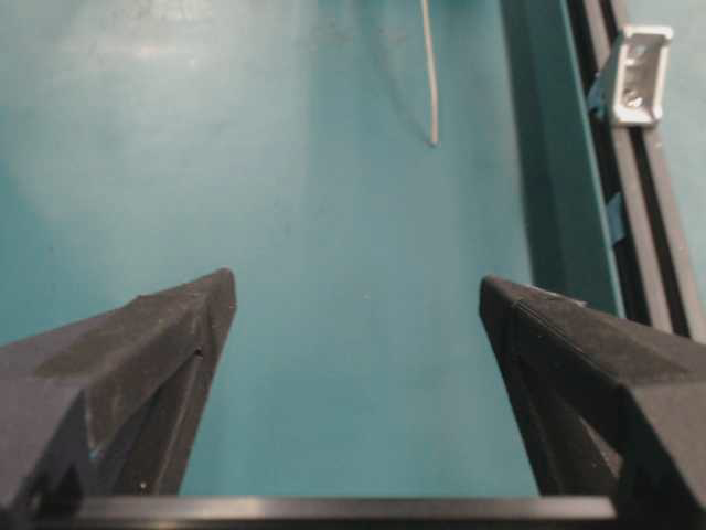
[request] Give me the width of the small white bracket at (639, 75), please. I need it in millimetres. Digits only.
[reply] 26
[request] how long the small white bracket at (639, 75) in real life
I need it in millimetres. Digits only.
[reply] 38
